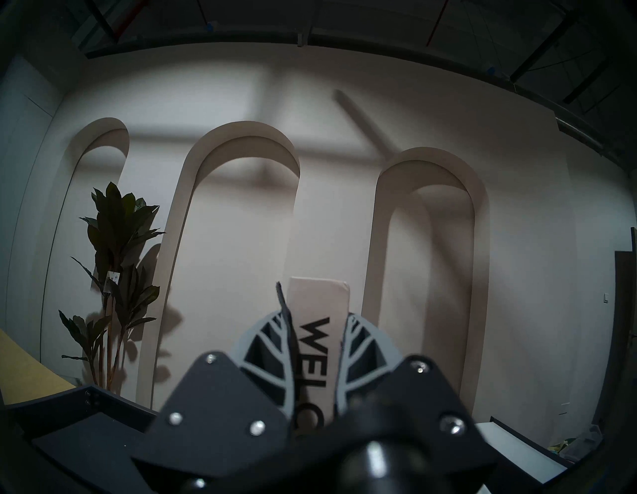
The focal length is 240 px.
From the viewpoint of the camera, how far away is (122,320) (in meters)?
1.287

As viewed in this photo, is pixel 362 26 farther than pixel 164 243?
Yes

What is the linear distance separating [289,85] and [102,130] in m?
1.686

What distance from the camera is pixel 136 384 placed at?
1.324 metres

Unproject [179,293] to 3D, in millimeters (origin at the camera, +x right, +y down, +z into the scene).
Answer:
(-933, 312, 1605)

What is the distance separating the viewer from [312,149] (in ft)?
5.131

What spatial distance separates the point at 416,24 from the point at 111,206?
410.1 cm

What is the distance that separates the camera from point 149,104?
164.4 cm

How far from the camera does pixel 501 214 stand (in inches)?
58.23

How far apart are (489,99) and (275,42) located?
1.786 meters

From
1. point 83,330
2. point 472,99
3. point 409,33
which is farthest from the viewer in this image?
point 409,33

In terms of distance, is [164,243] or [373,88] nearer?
[164,243]

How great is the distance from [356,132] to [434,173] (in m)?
0.668

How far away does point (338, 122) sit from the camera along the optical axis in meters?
1.599

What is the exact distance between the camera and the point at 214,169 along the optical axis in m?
1.754

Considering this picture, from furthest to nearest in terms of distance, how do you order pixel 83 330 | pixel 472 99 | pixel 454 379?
1. pixel 472 99
2. pixel 454 379
3. pixel 83 330

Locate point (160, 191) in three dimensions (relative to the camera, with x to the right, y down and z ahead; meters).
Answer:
(-1.026, -0.380, 1.515)

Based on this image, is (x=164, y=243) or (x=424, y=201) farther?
(x=424, y=201)

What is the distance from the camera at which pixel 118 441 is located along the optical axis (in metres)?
0.315

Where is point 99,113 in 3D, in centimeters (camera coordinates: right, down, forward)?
(-181.3, -113.4, 164.4)

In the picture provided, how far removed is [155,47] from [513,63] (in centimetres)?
458.0

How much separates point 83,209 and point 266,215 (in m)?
1.579

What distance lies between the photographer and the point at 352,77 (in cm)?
167.0
